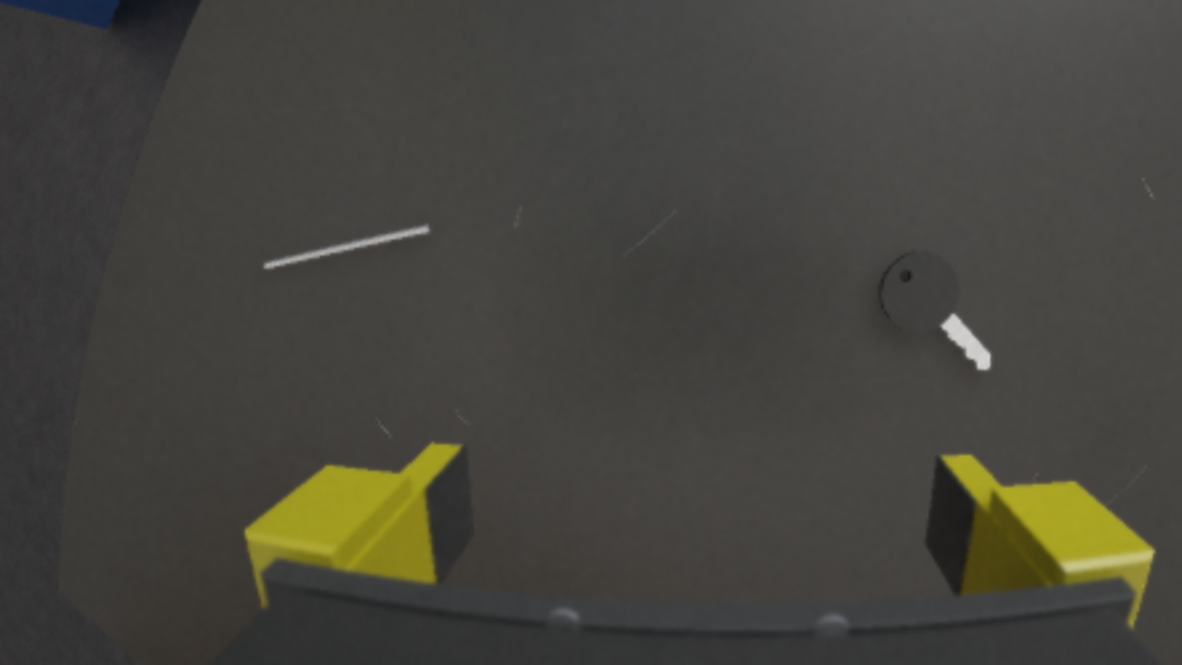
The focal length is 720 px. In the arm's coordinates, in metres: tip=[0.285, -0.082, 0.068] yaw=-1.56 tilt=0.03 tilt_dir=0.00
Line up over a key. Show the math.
Key: at (927, 301)
Where the gripper would land: (702, 401)
Offset right in the picture ~ 0.070 m
Offset up in the picture ~ 0.033 m
Picture right, in the arm's axes = (cos(yaw), sin(yaw)) = (cos(-1.56), sin(-1.56)) = (0.011, -1.000)
Picture up, in the arm's axes = (-sin(yaw), cos(yaw)) = (1.000, 0.011)
Move = offset right * picture right + offset up * picture up = 0.070 * (0.011, -1.000) + 0.033 * (1.000, 0.011) = (0.034, -0.070) m
Goal = tip + move = (0.285, -0.082) + (0.034, -0.070) = (0.319, -0.152) m
Distance to move = sqrt(0.034**2 + (-0.070)**2) = 0.078 m
Lined up to begin with (within 0.02 m)? 0.078 >= 0.02, so no
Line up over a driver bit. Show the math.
Driver bit: at (347, 248)
Where the gripper would land: (702, 401)
Offset right in the picture ~ -0.119 m
Offset up in the picture ~ 0.046 m
Picture right, in the arm's axes = (cos(yaw), sin(yaw)) = (cos(-1.56), sin(-1.56)) = (0.011, -1.000)
Picture up, in the arm's axes = (-sin(yaw), cos(yaw)) = (1.000, 0.011)
Move = offset right * picture right + offset up * picture up = -0.119 * (0.011, -1.000) + 0.046 * (1.000, 0.011) = (0.045, 0.120) m
Goal = tip + move = (0.285, -0.082) + (0.045, 0.120) = (0.330, 0.038) m
Distance to move = sqrt(0.045**2 + 0.120**2) = 0.128 m
Lined up to begin with (within 0.02 m)? 0.128 >= 0.02, so no
